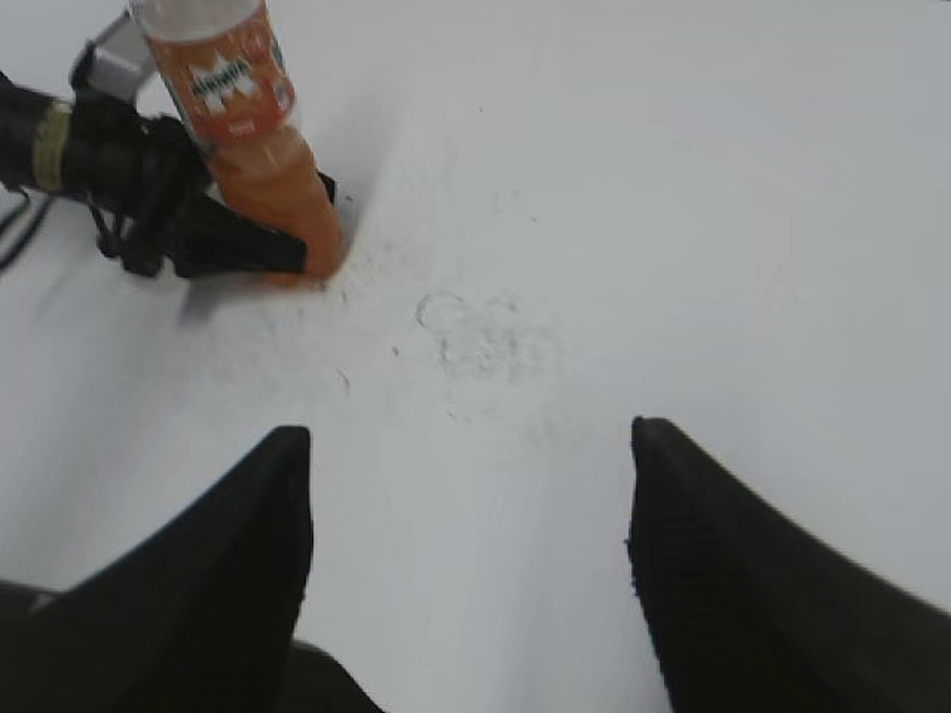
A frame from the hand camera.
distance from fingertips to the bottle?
Around 29.5 cm
